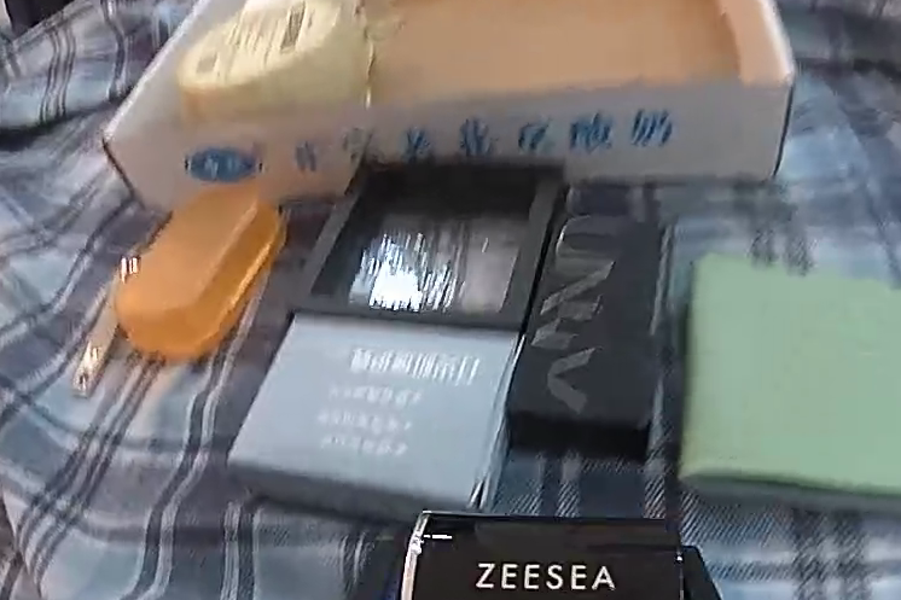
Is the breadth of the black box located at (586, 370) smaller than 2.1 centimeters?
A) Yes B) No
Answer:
B
